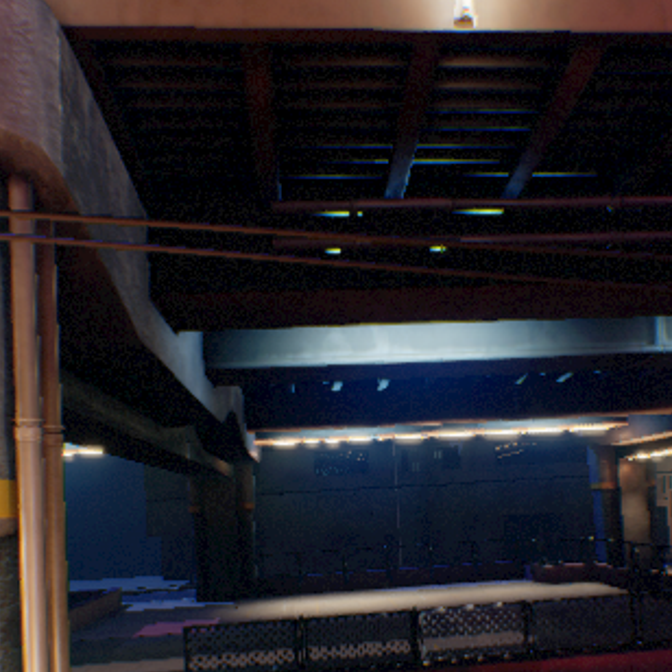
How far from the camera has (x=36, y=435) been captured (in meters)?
6.17

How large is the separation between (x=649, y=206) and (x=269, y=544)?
39345 millimetres

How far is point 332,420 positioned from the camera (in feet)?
87.3

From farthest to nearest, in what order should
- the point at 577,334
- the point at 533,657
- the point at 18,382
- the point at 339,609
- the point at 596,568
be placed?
the point at 596,568 → the point at 339,609 → the point at 577,334 → the point at 533,657 → the point at 18,382

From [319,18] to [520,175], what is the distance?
3.89 metres

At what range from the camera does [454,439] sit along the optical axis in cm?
4853

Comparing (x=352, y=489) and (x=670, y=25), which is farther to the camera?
(x=352, y=489)

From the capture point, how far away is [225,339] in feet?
51.8

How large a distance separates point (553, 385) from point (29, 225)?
23.8 meters

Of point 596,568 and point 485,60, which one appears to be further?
point 596,568

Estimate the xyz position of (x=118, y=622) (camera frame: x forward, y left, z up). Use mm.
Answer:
(28874, 9370, -12485)

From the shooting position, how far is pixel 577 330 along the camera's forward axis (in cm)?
1621

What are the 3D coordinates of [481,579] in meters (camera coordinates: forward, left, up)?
(35.31, -7.82, -13.12)

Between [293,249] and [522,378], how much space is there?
18280 mm

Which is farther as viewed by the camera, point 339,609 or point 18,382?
point 339,609

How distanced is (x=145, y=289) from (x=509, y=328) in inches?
356

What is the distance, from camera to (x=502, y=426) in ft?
106

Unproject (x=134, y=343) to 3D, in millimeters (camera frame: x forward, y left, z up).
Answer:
(9506, 2634, -193)

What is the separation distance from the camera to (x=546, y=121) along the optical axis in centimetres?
904

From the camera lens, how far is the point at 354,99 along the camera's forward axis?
30.0 feet

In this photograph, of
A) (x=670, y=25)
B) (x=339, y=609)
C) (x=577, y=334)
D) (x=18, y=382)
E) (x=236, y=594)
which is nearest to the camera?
(x=18, y=382)

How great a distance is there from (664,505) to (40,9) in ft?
166

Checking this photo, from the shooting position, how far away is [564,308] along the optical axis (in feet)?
39.5
